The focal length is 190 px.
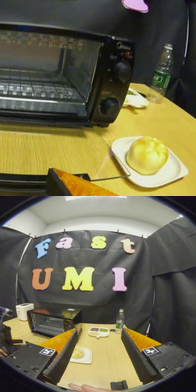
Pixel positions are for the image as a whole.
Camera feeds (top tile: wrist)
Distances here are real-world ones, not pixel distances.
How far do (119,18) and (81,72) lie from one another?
60.3cm

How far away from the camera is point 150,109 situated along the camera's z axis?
547 millimetres

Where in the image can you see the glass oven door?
(11, 148)

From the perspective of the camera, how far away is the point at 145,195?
9.34 inches

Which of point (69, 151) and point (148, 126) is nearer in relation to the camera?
point (69, 151)

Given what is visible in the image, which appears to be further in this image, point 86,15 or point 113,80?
point 86,15

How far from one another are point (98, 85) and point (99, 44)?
80mm

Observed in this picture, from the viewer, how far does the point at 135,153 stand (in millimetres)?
287

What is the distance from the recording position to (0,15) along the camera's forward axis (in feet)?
1.94

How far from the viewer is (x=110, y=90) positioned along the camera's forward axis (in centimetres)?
33.8

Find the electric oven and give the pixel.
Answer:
[32, 72]

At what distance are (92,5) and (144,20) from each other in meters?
0.30

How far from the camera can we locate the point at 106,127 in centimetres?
38.8

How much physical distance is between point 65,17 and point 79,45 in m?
0.51

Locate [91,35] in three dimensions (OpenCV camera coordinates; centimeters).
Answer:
(-0.4, -11.1, 28.9)

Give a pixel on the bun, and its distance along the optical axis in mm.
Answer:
[147, 155], 274 mm

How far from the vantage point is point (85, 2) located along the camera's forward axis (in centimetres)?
73.4

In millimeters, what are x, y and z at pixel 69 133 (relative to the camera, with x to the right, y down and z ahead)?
(-49, 72, 330)

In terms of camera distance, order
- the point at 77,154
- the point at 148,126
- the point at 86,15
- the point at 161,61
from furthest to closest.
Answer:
the point at 86,15
the point at 161,61
the point at 148,126
the point at 77,154

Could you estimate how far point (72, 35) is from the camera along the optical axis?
0.905 ft
